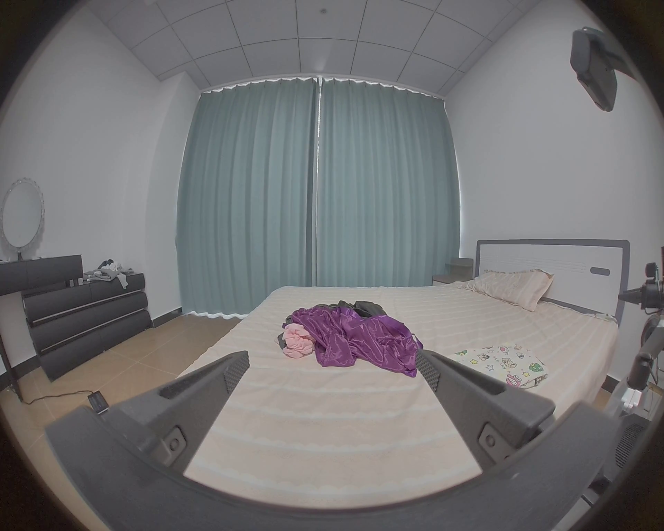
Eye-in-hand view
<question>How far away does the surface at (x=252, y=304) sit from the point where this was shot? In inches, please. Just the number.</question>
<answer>70.3</answer>
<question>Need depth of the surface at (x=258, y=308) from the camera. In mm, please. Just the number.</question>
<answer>948</answer>
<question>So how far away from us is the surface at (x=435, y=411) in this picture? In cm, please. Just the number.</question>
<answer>27.5</answer>
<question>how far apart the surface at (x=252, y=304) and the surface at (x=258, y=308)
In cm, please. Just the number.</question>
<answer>95.2</answer>
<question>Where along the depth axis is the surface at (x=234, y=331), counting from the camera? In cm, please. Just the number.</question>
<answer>66.0</answer>
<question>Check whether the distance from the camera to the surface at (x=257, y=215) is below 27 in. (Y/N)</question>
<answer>N</answer>
